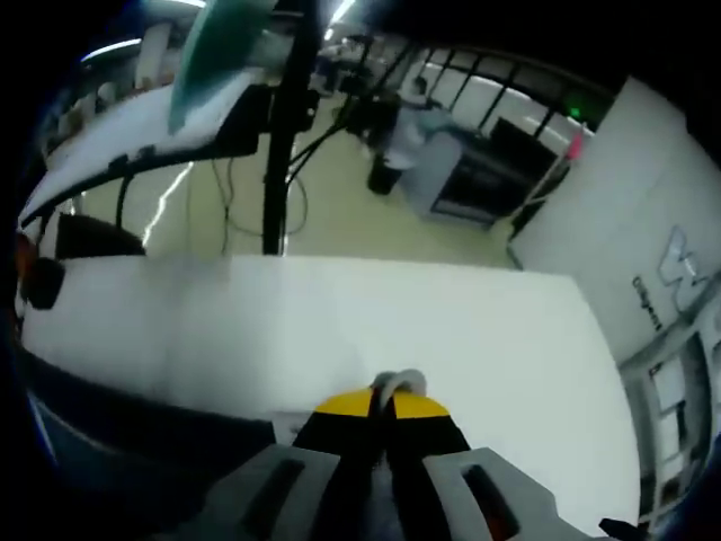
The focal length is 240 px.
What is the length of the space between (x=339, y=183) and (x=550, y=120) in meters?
2.965

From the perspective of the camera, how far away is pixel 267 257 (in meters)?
0.220

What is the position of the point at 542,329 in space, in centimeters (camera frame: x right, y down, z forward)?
(27.4, 8.1, 31.7)

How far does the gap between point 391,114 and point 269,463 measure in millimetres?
2826

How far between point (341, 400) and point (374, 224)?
1662 millimetres

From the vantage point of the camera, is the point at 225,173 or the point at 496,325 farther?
the point at 225,173

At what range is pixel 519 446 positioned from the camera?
0.176 meters

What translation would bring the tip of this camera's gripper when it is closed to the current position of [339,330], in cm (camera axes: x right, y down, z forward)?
(-4.2, -1.2, 7.3)

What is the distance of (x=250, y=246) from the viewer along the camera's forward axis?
127.8cm

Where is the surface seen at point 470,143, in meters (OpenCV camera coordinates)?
(0.717, -1.035, 1.491)

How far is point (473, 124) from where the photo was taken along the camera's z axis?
316.4 cm

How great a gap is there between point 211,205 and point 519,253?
108.42 inches

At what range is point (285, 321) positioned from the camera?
0.614 feet

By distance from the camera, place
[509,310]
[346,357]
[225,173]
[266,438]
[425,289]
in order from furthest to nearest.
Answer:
[225,173] → [509,310] → [425,289] → [346,357] → [266,438]

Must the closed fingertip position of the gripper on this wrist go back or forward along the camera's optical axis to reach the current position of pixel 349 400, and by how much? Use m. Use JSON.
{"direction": "back", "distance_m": 0.031}

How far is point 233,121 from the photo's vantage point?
121 mm

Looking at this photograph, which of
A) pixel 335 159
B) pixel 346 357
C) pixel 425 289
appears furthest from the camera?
pixel 335 159

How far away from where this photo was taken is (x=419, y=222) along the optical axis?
6.290 feet

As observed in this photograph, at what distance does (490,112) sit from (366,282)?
4.222m

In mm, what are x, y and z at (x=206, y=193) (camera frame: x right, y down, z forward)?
(-1275, -659, 1383)

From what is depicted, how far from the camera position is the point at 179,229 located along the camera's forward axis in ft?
3.687

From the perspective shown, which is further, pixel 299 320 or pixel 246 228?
pixel 246 228

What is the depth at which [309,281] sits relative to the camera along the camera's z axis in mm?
221

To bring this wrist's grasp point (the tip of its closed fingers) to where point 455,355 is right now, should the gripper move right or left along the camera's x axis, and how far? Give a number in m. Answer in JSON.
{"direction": "right", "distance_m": 0.071}

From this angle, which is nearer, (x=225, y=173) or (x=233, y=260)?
(x=233, y=260)

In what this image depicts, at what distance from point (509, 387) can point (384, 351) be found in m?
0.160

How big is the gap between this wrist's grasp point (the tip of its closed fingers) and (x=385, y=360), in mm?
72
